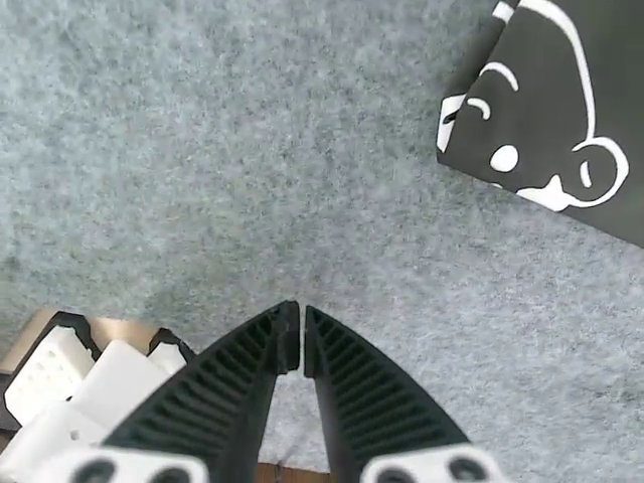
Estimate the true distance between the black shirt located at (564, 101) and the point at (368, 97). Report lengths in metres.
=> Around 0.076 m.
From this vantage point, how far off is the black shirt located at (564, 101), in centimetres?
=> Close to 17.3 cm.
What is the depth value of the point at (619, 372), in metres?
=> I'd say 0.253 m.
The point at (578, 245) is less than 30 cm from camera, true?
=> Yes.
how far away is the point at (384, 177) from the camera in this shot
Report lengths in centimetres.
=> The depth is 20.9 cm.
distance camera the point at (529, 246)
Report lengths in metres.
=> Approximately 0.222 m.
